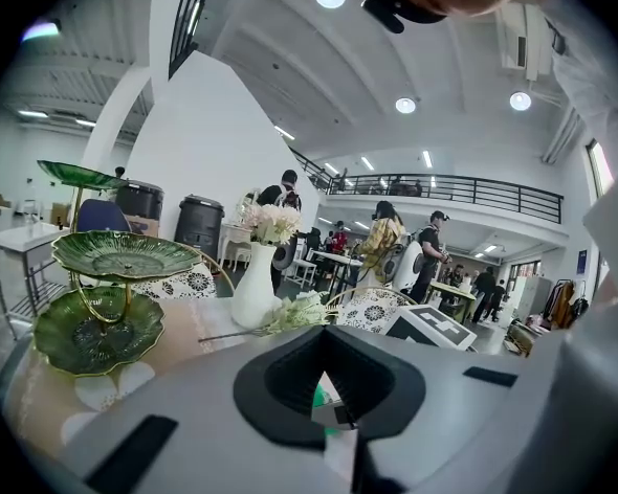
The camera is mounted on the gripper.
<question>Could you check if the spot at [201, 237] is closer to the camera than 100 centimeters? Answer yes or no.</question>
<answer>No.</answer>
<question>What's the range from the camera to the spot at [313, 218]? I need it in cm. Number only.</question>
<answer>402.4</answer>
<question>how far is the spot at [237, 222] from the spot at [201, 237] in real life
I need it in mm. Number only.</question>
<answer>966</answer>
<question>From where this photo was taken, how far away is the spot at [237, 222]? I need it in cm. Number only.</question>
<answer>272.9</answer>
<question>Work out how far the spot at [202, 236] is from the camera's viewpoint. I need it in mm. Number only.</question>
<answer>1829</answer>
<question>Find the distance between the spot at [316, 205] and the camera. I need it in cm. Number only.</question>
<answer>401.2</answer>
